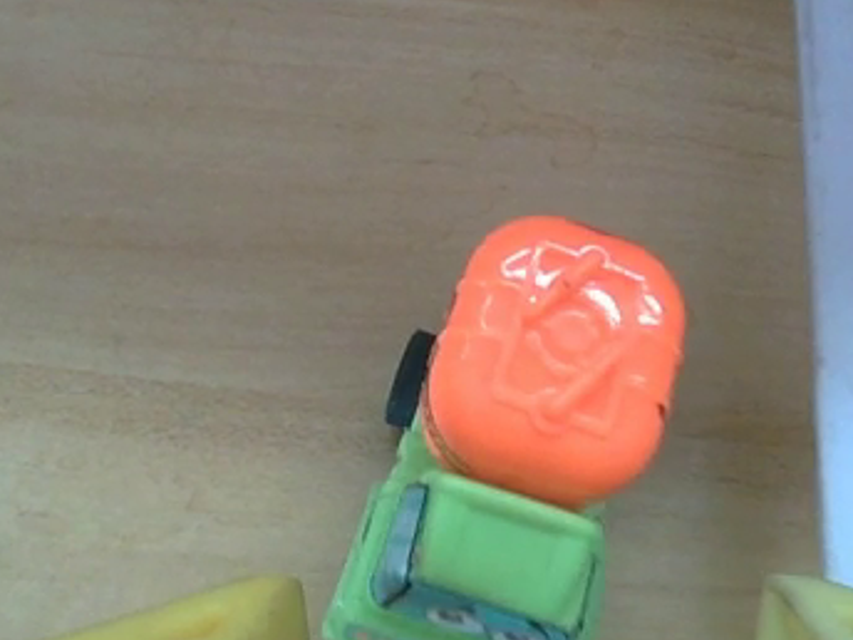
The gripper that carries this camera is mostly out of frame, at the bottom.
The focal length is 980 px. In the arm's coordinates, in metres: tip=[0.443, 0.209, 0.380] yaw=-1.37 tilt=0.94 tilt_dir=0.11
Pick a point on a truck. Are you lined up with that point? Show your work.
Truck: at (529, 410)
Where the gripper would land if lowered straight down: (535, 624)
Offset right in the picture ~ -0.001 m
Offset up in the picture ~ 0.019 m
Picture right, in the arm's axes = (cos(yaw), sin(yaw)) = (cos(-1.37), sin(-1.37)) = (0.199, -0.980)
Picture up, in the arm's axes = (-sin(yaw), cos(yaw)) = (0.980, 0.199)
Move = offset right * picture right + offset up * picture up = -0.001 * (0.199, -0.980) + 0.019 * (0.980, 0.199) = (0.018, 0.005) m
Target = tip + move = (0.443, 0.209) + (0.018, 0.005) = (0.461, 0.214) m
Length of the move = sqrt(0.018**2 + 0.005**2) = 0.019 m
Lined up (within 0.02 m)? 0.019 < 0.02, so yes
